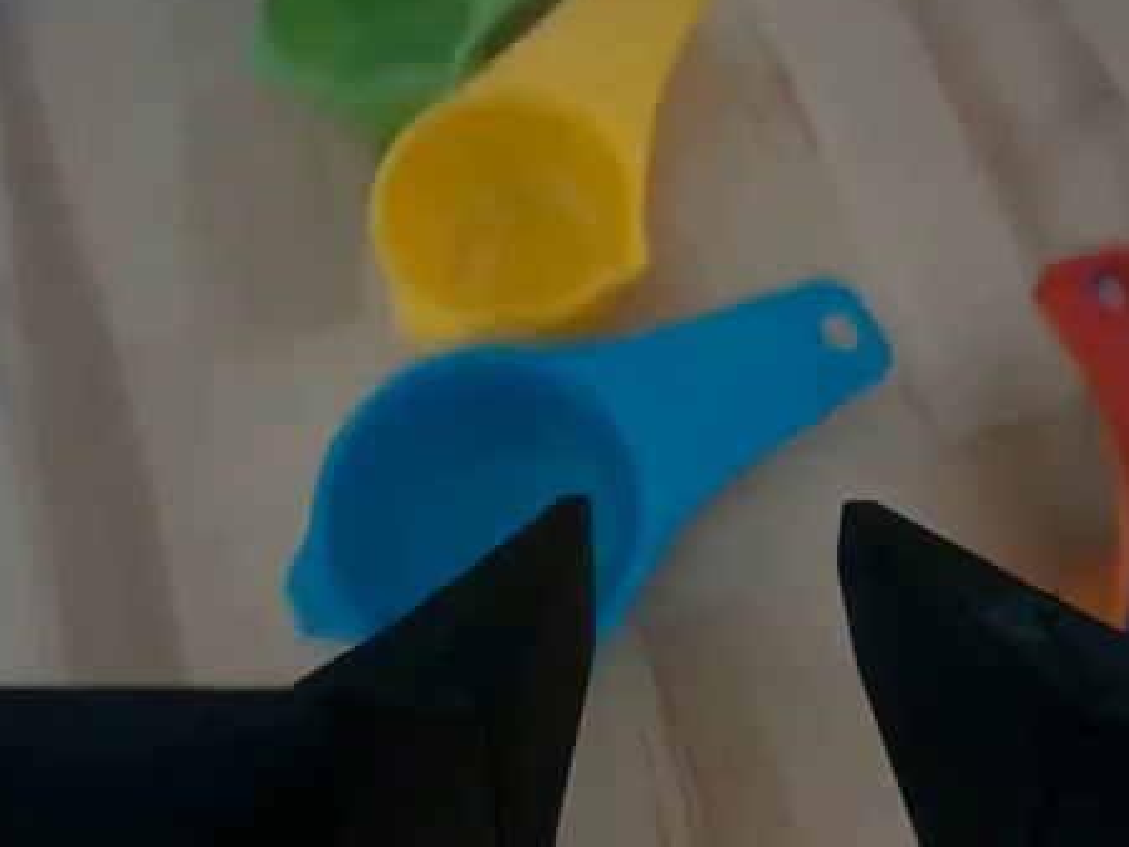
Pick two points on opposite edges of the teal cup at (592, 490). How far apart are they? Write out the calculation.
Actual size ≈ 5.7 cm
Edges: (564, 346), (618, 625)
Size in the image = √((618 − 564)² + (625 − 346)²) = 284 px
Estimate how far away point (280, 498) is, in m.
0.202
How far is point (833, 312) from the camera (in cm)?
18.6
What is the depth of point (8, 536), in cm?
19.8
